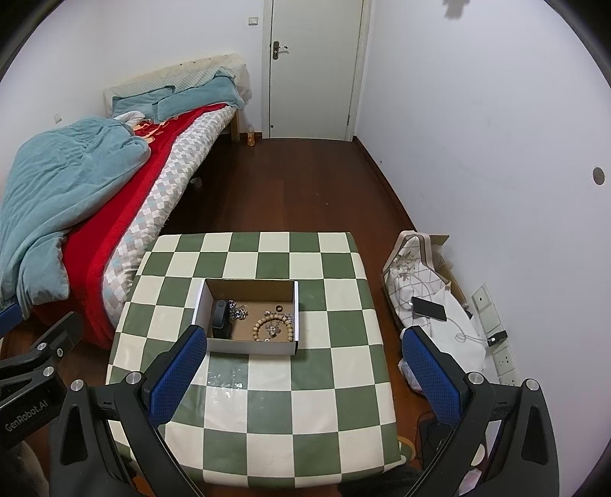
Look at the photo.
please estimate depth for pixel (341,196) 154.2cm.
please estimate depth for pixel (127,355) 35.9cm.
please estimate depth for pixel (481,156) 66.0cm.
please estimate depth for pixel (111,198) 62.1cm.
